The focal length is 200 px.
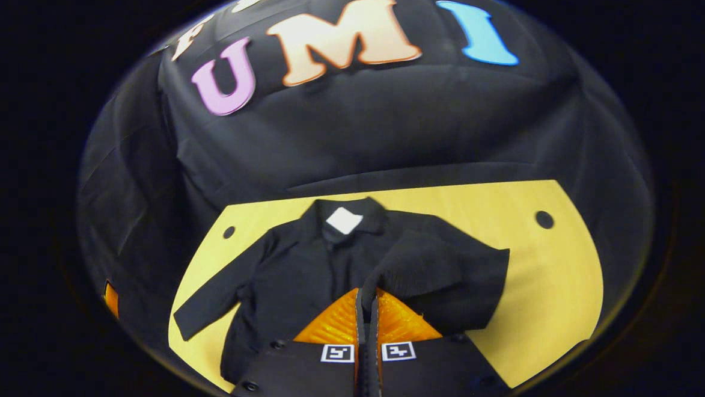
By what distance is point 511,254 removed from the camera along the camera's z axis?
13.06 inches

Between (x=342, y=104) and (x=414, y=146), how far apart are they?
0.260 metres

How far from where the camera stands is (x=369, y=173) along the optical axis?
0.685m

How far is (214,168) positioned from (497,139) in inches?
43.18

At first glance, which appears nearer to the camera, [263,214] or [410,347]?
[410,347]

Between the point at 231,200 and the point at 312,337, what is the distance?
93.9cm

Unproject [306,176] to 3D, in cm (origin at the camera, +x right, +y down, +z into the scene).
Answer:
(-17.1, -9.7, 73.2)

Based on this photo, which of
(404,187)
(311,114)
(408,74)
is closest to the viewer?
(408,74)

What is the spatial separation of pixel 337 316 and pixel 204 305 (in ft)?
1.773

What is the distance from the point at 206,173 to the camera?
72.5cm

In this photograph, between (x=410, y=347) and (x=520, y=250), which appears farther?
(x=520, y=250)

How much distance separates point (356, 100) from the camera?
506 mm

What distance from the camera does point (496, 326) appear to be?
21.7cm

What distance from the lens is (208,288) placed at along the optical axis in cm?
39.2

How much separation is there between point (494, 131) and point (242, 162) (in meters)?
0.911

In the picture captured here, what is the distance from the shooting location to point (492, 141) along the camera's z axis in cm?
50.4

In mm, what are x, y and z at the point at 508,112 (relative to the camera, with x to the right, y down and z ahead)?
(464, -320, 408)

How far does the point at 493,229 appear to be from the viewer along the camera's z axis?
0.402m

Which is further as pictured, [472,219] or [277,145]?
[277,145]

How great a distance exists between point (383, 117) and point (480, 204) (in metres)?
0.394

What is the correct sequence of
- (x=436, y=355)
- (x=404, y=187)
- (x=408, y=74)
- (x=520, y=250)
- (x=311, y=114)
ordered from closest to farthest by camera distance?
(x=436, y=355) < (x=520, y=250) < (x=408, y=74) < (x=311, y=114) < (x=404, y=187)

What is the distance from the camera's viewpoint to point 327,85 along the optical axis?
0.481 metres

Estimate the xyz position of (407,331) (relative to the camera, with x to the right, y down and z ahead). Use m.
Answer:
(0.027, 0.074, 0.074)
